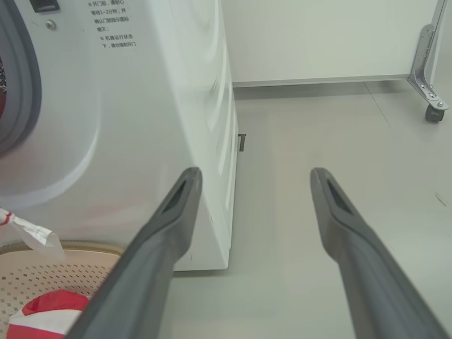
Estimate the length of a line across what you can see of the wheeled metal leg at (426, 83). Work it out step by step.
Real size ≈ 26.6 cm
Edge pixels: (419, 38), (432, 121)
Apparent size = √((432 − 419)² + (121 − 38)²) = 84 px
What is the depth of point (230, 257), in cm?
56.4
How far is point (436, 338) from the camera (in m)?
0.054
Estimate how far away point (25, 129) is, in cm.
32.2
